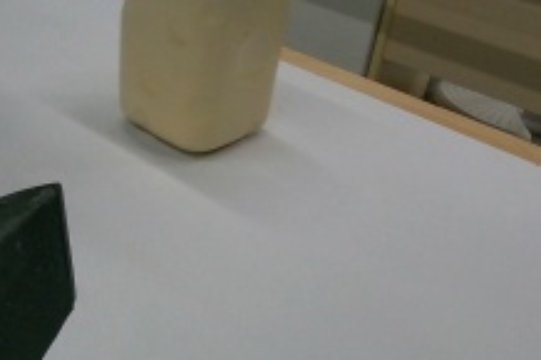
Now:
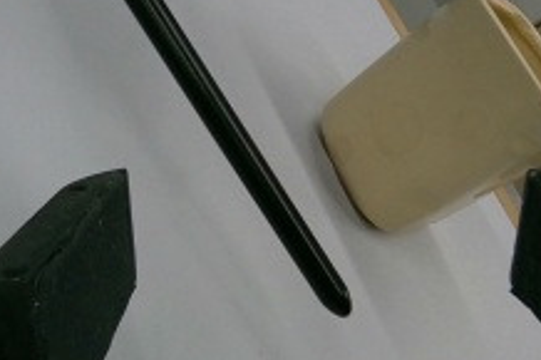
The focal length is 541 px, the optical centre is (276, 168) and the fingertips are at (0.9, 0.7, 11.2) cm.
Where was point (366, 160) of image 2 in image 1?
[157, 111]
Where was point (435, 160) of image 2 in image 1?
[183, 72]
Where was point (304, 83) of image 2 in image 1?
[105, 99]
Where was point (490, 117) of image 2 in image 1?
[182, 18]
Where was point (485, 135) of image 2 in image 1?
[189, 31]
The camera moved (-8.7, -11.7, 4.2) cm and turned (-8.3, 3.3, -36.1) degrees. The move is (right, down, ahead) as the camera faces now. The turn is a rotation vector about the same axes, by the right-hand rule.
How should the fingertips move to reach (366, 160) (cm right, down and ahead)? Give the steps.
In image 1: (157, 111)
Lens distortion: small
Without the rotation = (157, 111) rotated by (8.3, -3.3, 36.1) degrees = (205, -39)
Disparity in y = -39 - 160 = -199 px
Pixels from centre = -39 - 168 = -207 px
Depth = (focal length · move down - pixels from centre · move ahead) / disparity = (541 · (-11.7) - (-207) · 4.2) / (-199) = (-6329.7 - (-869.4)) / (-199) = -5460.3 / (-199) = 27.4 cm
Right of the camera = (x - centre x) · depth / focal length = (366 - 276) · 27.4 / 541 = 4.6 cm
Down from the camera = (y - centre y) · depth / focal length = (160 - 168) · 27.4 / 541 = -0.4 cm
Offset = (right, down, depth) - fingertips = (4.6, -0.4, 27.4) - (0.9, 0.7, 11.2) = (3.7, -1.1, 16.2) cm
If I closed now, would that point be between the fingertips? no
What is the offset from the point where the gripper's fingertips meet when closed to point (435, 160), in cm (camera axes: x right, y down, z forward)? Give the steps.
In image 1: (183, 72)
Lens distortion: small
Without the rotation = (183, 72) rotated by (8.3, -3.3, 36.1) degrees = (251, -56)
Disparity in y = -56 - 160 = -216 px
Pixels from centre = -56 - 168 = -224 px
Depth = (focal length · move down - pixels from centre · move ahead) / disparity = (541 · (-11.7) - (-224) · 4.2) / (-216) = (-6329.7 - (-940.8)) / (-216) = -5388.9 / (-216) = 24.9 cm
Right of the camera = (x - centre x) · depth / focal length = (435 - 276) · 24.9 / 541 = 7.3 cm
Down from the camera = (y - centre y) · depth / focal length = (160 - 168) · 24.9 / 541 = -0.4 cm
Offset = (right, down, depth) - fingertips = (7.3, -0.4, 24.9) - (0.9, 0.7, 11.2) = (6.4, -1.1, 13.7) cm
If I closed now, would that point be between the fingertips? no
